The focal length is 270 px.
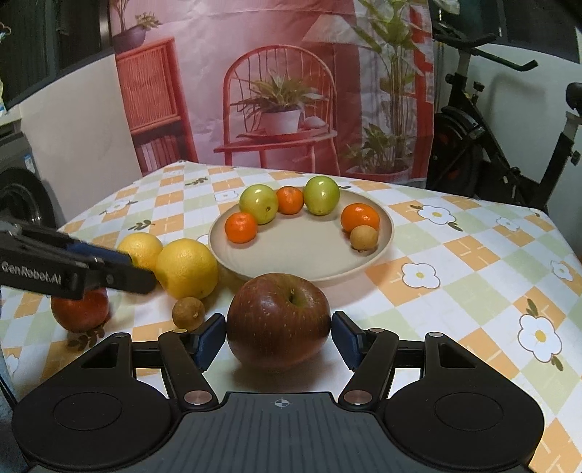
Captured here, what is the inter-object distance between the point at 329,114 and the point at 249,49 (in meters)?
0.380

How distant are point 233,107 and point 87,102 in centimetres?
74.3

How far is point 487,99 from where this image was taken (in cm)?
90.1

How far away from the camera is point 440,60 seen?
867 millimetres

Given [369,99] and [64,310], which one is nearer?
[64,310]

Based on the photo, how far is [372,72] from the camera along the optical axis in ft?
2.741

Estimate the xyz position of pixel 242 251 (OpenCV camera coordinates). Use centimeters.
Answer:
(-4.0, -0.4, 29.5)

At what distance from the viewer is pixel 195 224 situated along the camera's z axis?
0.366 m

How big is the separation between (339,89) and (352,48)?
18.3cm

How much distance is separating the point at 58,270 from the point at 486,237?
0.412 m

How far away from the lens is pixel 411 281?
232 mm

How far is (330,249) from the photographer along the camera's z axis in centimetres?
28.2

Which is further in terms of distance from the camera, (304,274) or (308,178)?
(308,178)

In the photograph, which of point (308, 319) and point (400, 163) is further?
point (400, 163)

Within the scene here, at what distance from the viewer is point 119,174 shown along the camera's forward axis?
3.591 feet

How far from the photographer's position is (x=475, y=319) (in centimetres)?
18.3

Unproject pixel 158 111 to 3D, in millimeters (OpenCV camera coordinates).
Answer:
(-402, -474, 749)
